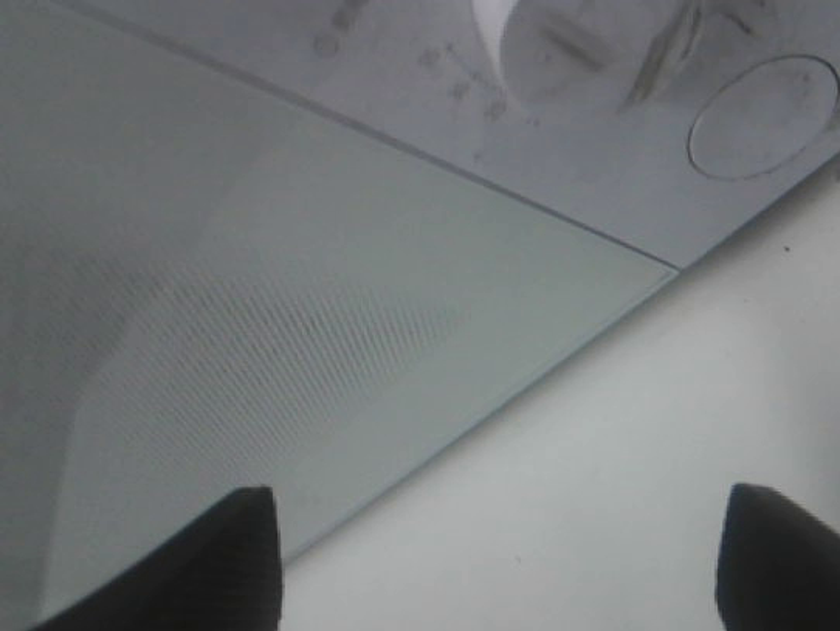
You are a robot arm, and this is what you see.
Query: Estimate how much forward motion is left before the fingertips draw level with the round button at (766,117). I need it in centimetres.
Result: 8.3 centimetres
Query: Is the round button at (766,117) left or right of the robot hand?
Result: Right
